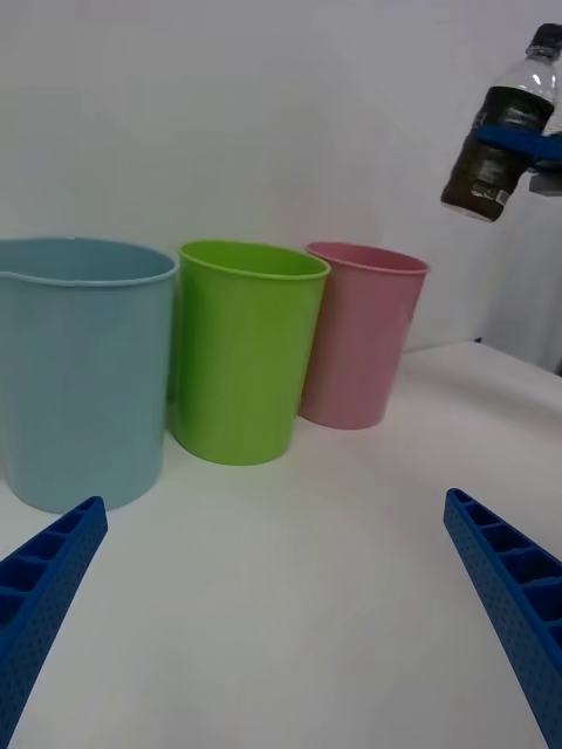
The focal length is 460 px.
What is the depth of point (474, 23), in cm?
70.5
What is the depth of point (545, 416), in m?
0.737
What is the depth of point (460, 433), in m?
0.646
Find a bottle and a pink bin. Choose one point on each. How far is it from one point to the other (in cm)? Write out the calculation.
Bottle: at (519, 109), depth ≈ 41.1 cm
Pink bin: at (360, 334), depth ≈ 56.0 cm
Gap in the image plane ≈ 22.3 cm
Depth gap = 56.0 - 41.1 = 14.9 cm
Total distance = sqrt(gap in the image plane^2 + depth gap^2) = sqrt(22.3^2 + 14.9^2) = 26.8 cm
